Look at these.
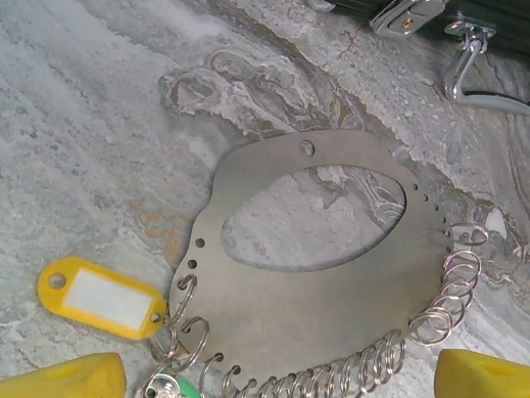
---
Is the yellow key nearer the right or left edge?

left

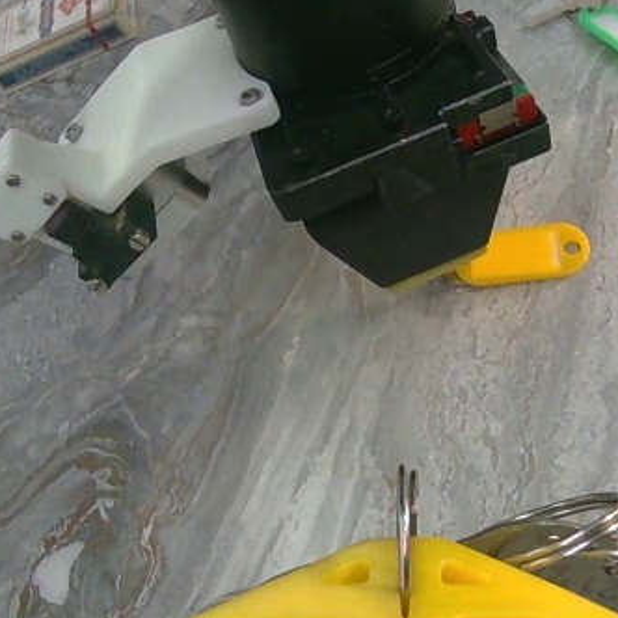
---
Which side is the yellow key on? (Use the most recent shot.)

right

